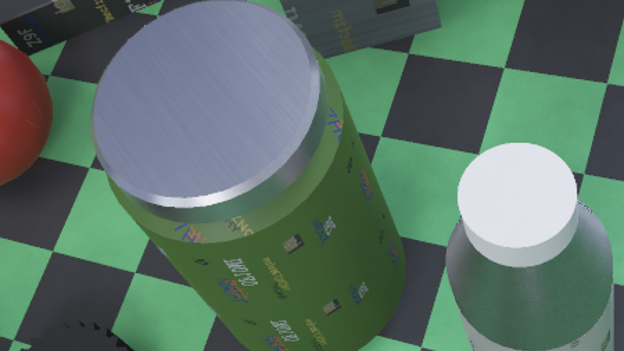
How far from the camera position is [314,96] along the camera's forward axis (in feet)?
1.04

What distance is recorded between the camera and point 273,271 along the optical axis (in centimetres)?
34.9

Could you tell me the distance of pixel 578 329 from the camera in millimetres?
325

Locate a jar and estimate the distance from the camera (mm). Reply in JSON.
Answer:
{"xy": [251, 178], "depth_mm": 310}

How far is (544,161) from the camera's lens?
11.66 inches

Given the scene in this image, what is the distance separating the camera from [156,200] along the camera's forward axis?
0.32m

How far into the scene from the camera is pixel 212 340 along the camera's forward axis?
0.45 m

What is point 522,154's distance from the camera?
298mm

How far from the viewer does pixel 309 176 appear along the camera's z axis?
0.33 metres
